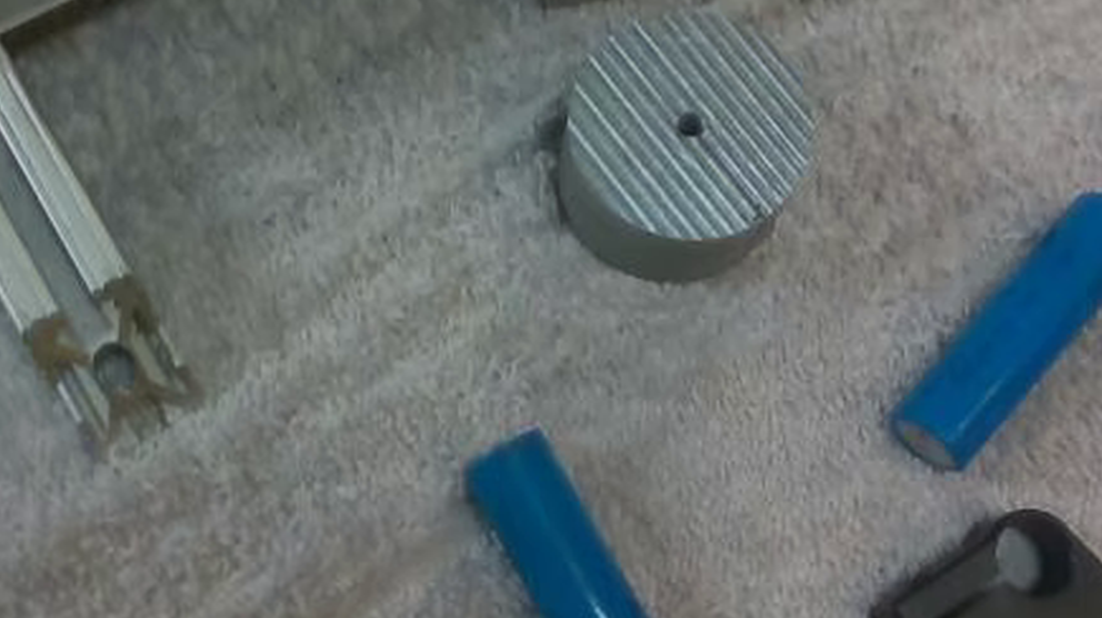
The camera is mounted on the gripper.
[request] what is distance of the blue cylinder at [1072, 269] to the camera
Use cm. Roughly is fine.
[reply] That's 32 centimeters.
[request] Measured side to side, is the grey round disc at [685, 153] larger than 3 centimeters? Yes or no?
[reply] Yes.
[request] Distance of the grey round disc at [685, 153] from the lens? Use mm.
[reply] Depth: 308 millimeters.
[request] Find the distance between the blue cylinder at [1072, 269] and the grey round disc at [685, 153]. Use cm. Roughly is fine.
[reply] About 8 centimeters apart.
